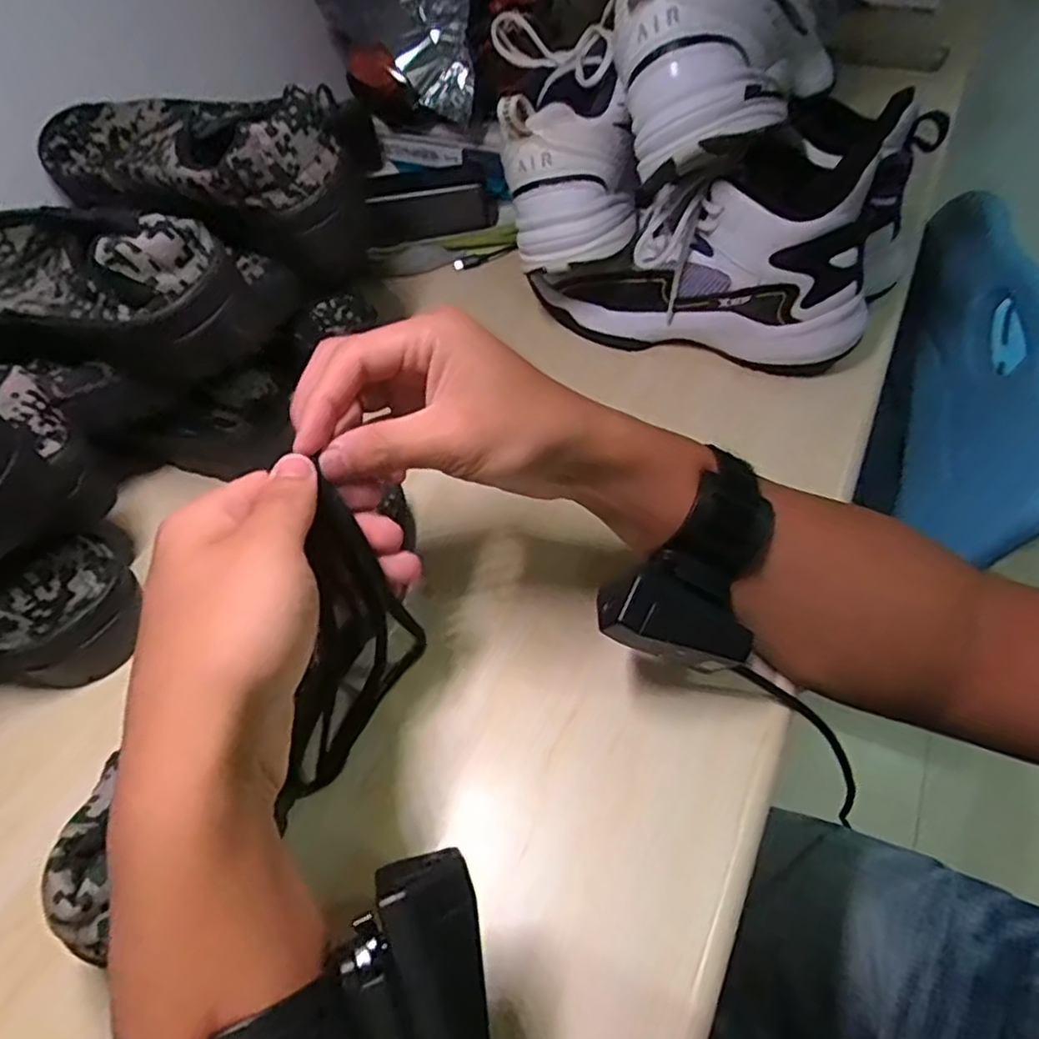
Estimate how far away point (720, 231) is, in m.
0.43
